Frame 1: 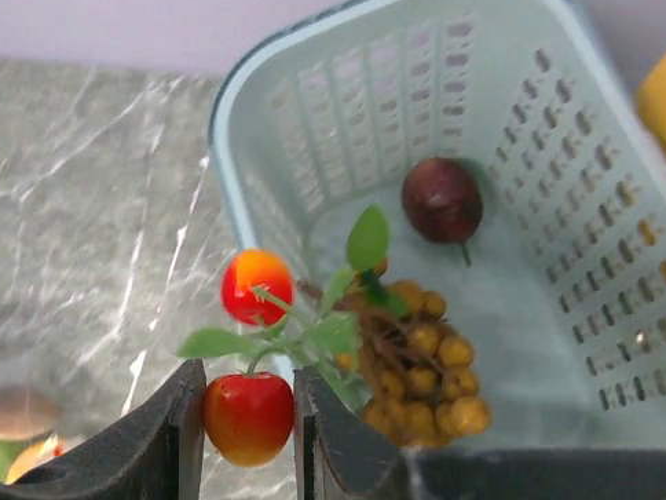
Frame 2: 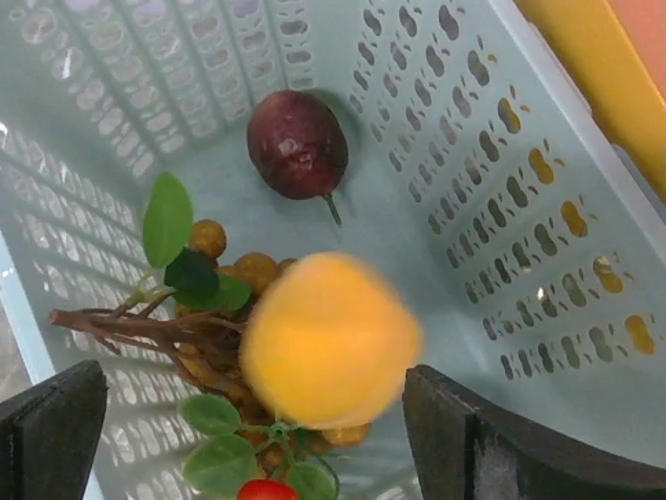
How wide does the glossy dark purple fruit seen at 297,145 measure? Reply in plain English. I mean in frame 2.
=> To grasp the glossy dark purple fruit seen at 297,145, the gripper must open about 6.1 centimetres.
